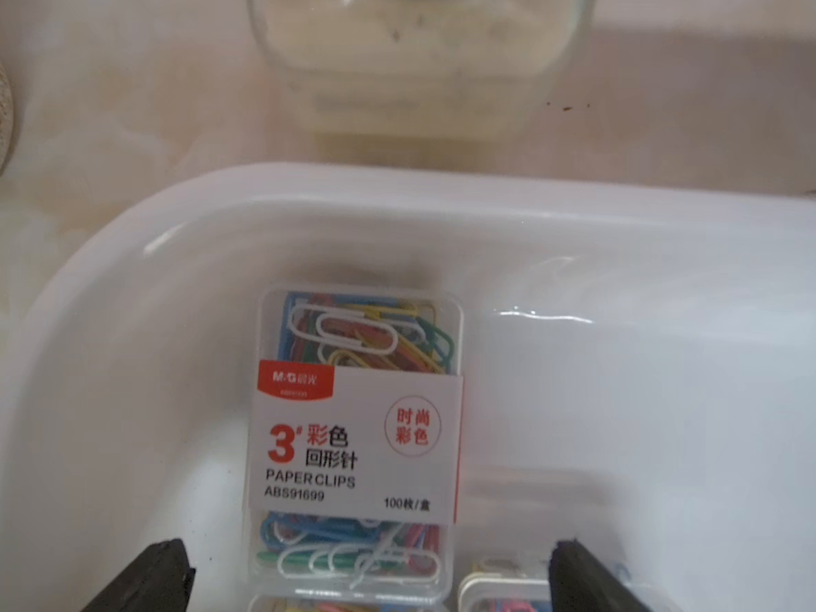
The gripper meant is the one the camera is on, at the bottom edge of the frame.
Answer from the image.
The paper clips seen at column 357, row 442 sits 25mm from the gripper's fingertips.
